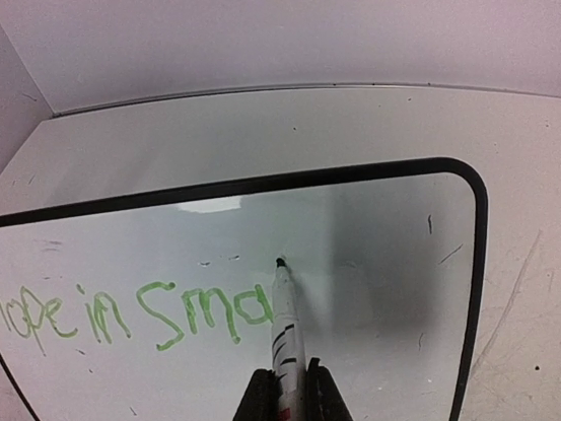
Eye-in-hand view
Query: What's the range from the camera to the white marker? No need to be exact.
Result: I'd say 10 cm.
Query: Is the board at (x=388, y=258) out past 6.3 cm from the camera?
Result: Yep
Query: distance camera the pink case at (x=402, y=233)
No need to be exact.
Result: I can't spot any pink case.
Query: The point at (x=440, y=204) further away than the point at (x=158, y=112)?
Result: Nope
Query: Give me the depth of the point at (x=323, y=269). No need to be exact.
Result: Depth: 14 cm.
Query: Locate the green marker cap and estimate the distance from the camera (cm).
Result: I can't tell, because I don't see any green marker cap.
